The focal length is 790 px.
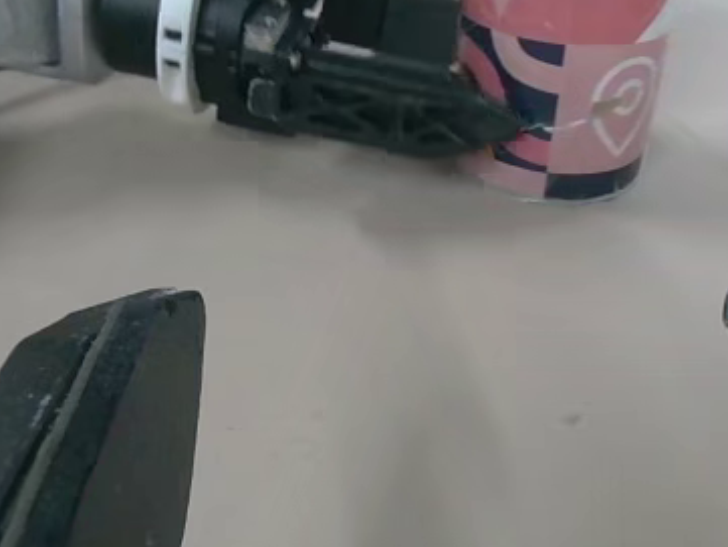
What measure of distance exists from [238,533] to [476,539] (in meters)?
0.045

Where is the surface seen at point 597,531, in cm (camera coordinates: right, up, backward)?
(4.5, -5.0, -15.2)

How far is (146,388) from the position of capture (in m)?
0.076

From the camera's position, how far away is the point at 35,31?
0.249 metres

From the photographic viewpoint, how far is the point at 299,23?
0.768 ft

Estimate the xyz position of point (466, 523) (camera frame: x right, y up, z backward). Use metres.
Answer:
(0.020, -0.048, -0.154)

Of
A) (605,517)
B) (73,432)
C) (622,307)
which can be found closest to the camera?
(73,432)

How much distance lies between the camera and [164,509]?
0.081m

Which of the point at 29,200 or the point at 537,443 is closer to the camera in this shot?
the point at 537,443

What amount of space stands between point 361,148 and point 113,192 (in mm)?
83

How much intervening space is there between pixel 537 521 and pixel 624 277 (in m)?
0.087

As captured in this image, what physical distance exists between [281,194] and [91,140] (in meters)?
0.075

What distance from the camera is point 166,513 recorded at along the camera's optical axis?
0.081 m

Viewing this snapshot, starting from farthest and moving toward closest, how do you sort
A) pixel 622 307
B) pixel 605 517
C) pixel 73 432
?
pixel 622 307 → pixel 605 517 → pixel 73 432

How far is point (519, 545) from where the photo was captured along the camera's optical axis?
0.150 metres

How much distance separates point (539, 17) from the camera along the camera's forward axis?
0.215 meters

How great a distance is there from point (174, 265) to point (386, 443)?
8.3cm

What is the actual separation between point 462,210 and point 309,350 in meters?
0.074

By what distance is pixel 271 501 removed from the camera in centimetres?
15.8

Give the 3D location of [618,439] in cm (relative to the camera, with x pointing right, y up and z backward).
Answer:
(5.6, -3.6, -17.2)

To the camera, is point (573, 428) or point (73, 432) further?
point (573, 428)

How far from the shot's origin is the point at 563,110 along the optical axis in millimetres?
228

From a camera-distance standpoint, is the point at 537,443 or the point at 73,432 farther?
the point at 537,443
